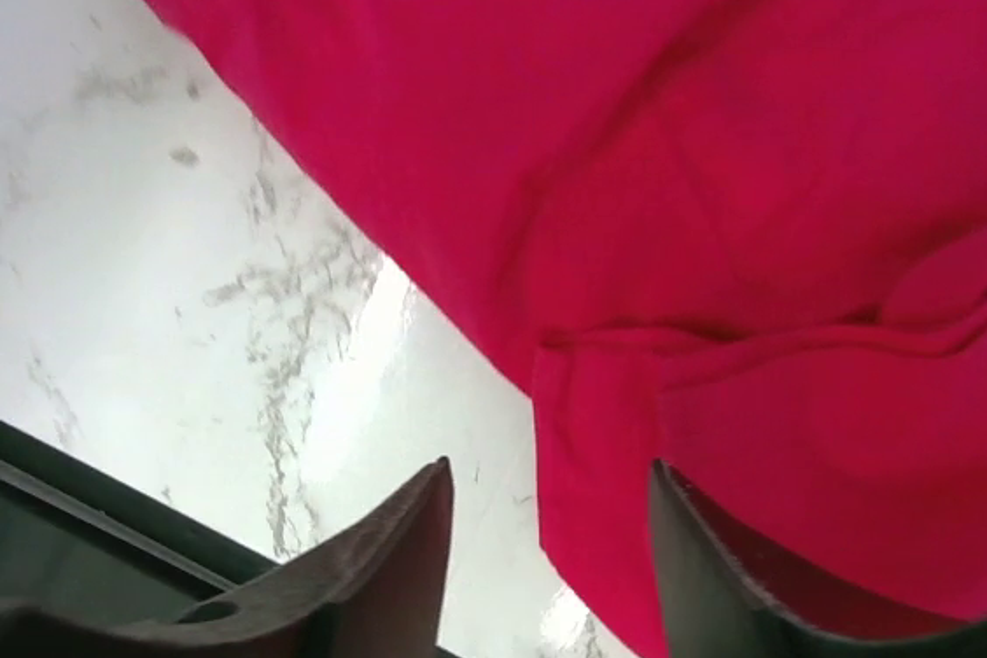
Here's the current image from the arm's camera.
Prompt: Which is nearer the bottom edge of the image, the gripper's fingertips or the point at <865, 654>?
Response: the point at <865, 654>

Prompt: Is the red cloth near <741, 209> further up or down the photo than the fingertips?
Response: up

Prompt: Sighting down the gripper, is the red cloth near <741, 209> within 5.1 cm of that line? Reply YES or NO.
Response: NO

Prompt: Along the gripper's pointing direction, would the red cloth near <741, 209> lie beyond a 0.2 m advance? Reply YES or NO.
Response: NO

